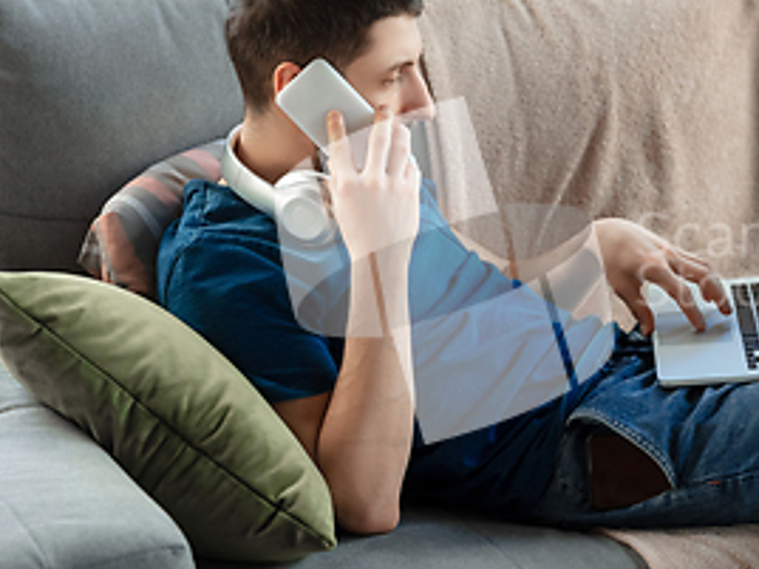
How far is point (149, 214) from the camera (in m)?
1.39
